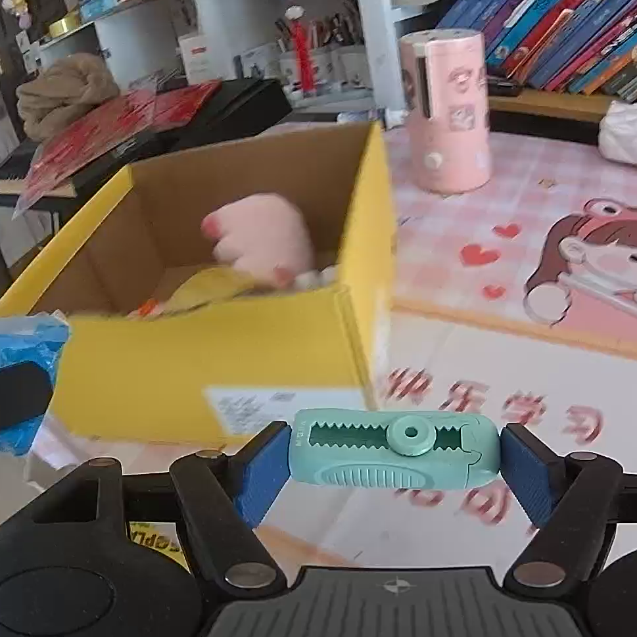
Prompt: Poking the mint-green toothed clip so it drifts toward the pink cartoon dispenser: right or left side, as the camera sees it?
Response: left

Prompt: Using the usual image convention with the origin at the top-left corner, which has a smaller row index: the pink cartoon dispenser or the mint-green toothed clip?
Response: the pink cartoon dispenser

Prompt: To push the pink cartoon dispenser away from the mint-green toothed clip, should I put my hand on the left or right side of the pink cartoon dispenser, as seen from the camera?
Response: left

Prompt: To make 'the mint-green toothed clip is ___ the camera than the pink cartoon dispenser' false, which would you put in the blank, farther from or closer to?
Response: farther from

Prompt: If the pink cartoon dispenser and the mint-green toothed clip were slid sideways until both sat on one line of sight from the camera, which would block the view of the other, the mint-green toothed clip or the pink cartoon dispenser?
Response: the mint-green toothed clip

